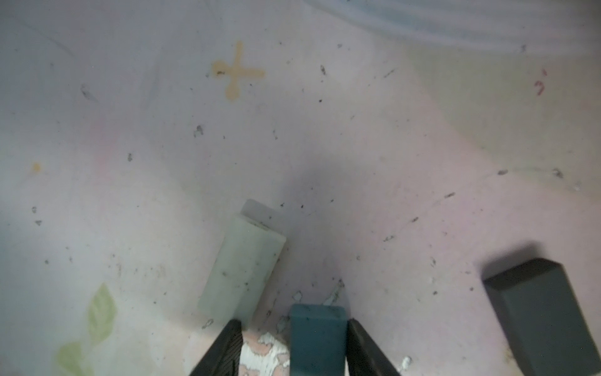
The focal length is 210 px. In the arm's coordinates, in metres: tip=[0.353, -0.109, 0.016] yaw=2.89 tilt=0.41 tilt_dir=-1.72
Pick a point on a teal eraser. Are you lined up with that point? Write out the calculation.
Teal eraser: pixel (318, 341)
Spot straight below the gripper: (295, 316)
Gap right in the image ≈ 0.010 m
Gap up in the image ≈ -0.006 m
Image right, in the arm's axes = (cos(yaw), sin(yaw)) = (cos(2.89), sin(2.89)) = (-0.969, 0.249)
Image up, in the arm's axes = (-sin(yaw), cos(yaw)) = (-0.249, -0.969)
Move = gap right × image right + gap up × image up = 0.010 × (-0.969, 0.249) + (-0.006) × (-0.249, -0.969) = (-0.008, 0.008) m
Target = tip + move = (0.353, -0.109) + (-0.008, 0.008) = (0.345, -0.101) m
Length of the move = √((-0.008)² + 0.008²) = 0.011 m
Lined up (within 0.02 m)? 0.011 < 0.02, so yes
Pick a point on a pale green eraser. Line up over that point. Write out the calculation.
Pale green eraser: pixel (253, 244)
Spot straight below the gripper: (295, 316)
Gap right in the image ≈ -0.017 m
Gap up in the image ≈ 0.032 m
Image right, in the arm's axes = (cos(yaw), sin(yaw)) = (cos(2.89), sin(2.89)) = (-0.969, 0.249)
Image up, in the arm's axes = (-sin(yaw), cos(yaw)) = (-0.249, -0.969)
Move = gap right × image right + gap up × image up = -0.017 × (-0.969, 0.249) + 0.032 × (-0.249, -0.969) = (0.009, -0.035) m
Target = tip + move = (0.353, -0.109) + (0.009, -0.035) = (0.362, -0.144) m
Length of the move = √(0.009² + (-0.035)²) = 0.036 m
Lined up before the move (within 0.02 m)? 0.036 ≥ 0.02, so no
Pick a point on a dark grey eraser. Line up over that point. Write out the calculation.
Dark grey eraser: pixel (531, 294)
Spot straight below the gripper: (295, 316)
Gap right in the image ≈ 0.094 m
Gap up in the image ≈ 0.015 m
Image right, in the arm's axes = (cos(yaw), sin(yaw)) = (cos(2.89), sin(2.89)) = (-0.969, 0.249)
Image up, in the arm's axes = (-sin(yaw), cos(yaw)) = (-0.249, -0.969)
Move = gap right × image right + gap up × image up = 0.094 × (-0.969, 0.249) + 0.015 × (-0.249, -0.969) = (-0.095, 0.009) m
Target = tip + move = (0.353, -0.109) + (-0.095, 0.009) = (0.258, -0.100) m
Length of the move = √((-0.095)² + 0.009²) = 0.095 m
Lined up before the move (within 0.02 m)? 0.095 ≥ 0.02, so no
